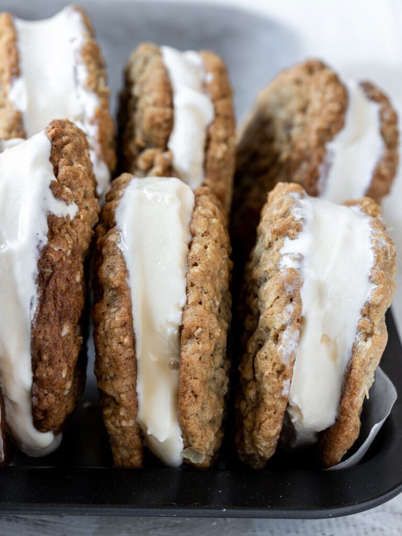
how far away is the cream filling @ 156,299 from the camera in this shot 24.0 cm
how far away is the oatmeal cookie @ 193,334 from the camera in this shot 23.6 cm
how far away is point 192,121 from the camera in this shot 29.1 cm
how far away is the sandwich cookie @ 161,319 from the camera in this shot 23.9 cm
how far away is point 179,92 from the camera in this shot 29.7 cm
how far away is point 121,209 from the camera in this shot 25.0 cm
